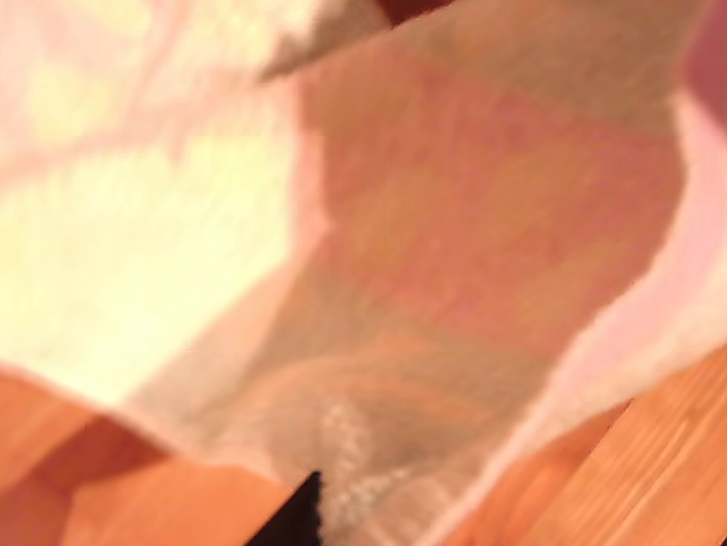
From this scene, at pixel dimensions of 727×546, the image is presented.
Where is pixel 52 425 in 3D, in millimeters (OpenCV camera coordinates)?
(-110, 54, 258)

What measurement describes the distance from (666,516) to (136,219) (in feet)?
0.896

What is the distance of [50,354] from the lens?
25.6 centimetres

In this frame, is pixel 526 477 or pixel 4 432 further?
pixel 526 477

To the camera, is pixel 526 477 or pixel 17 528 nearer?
pixel 17 528

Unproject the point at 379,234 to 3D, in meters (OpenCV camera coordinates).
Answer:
(0.006, -0.014, 0.281)

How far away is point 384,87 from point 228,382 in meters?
0.127

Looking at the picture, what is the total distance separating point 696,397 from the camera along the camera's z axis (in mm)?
364

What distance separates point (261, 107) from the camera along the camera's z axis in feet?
0.936

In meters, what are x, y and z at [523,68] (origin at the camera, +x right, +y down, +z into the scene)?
(0.057, -0.073, 0.284)

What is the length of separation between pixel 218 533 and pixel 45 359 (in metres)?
0.091

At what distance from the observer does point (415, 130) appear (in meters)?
0.289

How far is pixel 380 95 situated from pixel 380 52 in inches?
0.68

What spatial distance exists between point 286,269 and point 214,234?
0.030m

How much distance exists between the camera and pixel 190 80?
0.282m

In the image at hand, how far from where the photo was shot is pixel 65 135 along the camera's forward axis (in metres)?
0.263

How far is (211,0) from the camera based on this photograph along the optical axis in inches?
11.34

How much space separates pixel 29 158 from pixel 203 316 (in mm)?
81

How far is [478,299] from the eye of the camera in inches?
10.14

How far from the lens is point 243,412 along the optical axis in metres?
0.264
